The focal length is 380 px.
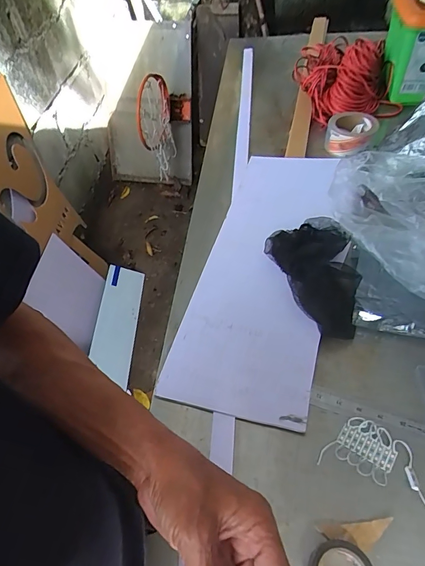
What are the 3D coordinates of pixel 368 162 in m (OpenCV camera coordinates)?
(0.248, -0.191, 0.612)

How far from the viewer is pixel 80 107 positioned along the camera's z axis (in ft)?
5.573

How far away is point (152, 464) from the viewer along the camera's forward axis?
0.274 metres

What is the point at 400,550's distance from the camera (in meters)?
0.382

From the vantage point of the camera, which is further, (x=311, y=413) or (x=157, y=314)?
(x=157, y=314)

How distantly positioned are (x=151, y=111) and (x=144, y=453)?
174.0 centimetres

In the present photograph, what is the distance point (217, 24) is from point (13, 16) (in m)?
0.876

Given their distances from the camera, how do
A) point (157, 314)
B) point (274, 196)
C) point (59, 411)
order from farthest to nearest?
1. point (157, 314)
2. point (274, 196)
3. point (59, 411)

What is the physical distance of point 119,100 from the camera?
1892 millimetres

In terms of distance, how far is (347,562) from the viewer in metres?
0.378

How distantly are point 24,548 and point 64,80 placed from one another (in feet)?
5.723

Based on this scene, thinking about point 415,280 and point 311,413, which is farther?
point 415,280

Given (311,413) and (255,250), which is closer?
(311,413)

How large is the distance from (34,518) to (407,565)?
0.364 meters

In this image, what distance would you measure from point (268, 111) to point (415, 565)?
103.7cm

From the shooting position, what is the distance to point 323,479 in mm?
425

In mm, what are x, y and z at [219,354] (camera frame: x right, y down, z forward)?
(9, 101, 533)

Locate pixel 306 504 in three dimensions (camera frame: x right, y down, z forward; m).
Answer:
(0.104, 0.244, 0.412)

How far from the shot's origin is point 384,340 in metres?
0.533

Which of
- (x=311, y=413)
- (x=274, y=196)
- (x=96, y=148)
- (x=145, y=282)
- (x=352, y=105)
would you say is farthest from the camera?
(x=96, y=148)

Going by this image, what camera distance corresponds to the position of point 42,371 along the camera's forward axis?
0.321 metres

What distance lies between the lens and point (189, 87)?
172.1 cm

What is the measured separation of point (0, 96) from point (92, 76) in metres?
0.745
